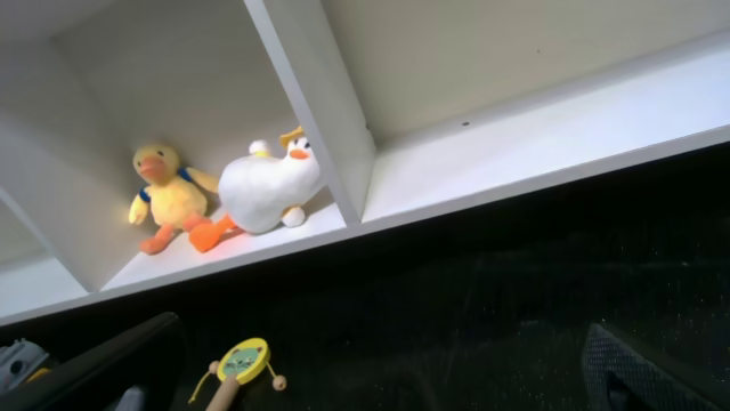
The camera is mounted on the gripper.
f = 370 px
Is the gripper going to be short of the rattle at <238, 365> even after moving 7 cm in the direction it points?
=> yes
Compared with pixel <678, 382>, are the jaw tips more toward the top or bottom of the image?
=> top
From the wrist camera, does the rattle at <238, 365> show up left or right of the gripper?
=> left
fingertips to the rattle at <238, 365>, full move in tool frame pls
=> left: 11.6 cm / down: 21.3 cm / forward: 15.5 cm
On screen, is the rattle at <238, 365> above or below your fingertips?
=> below
